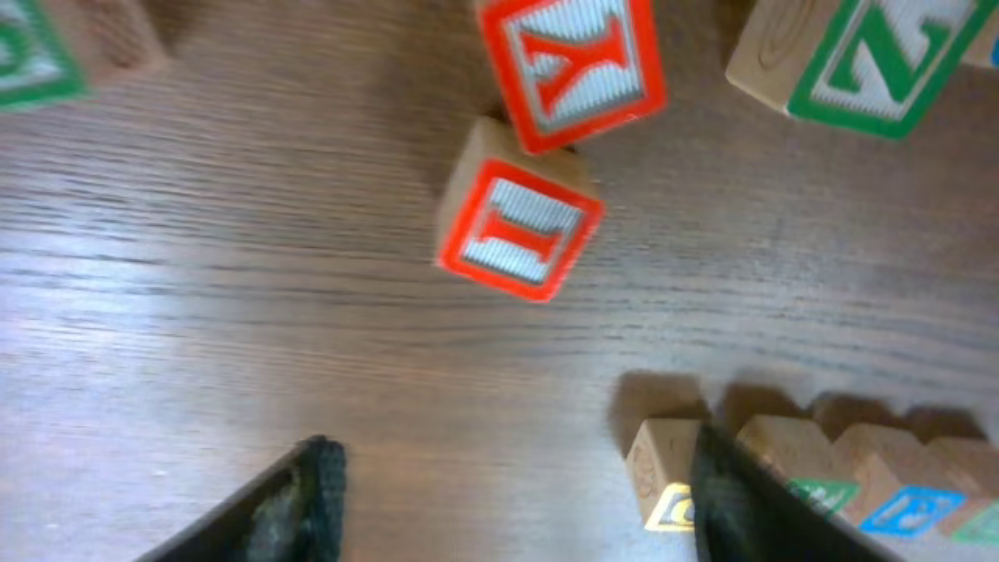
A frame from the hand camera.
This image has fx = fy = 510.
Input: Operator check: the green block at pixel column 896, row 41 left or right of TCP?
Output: Right
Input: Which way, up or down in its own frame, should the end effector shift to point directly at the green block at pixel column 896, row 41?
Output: Up
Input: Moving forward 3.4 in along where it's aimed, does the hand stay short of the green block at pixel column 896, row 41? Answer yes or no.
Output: No
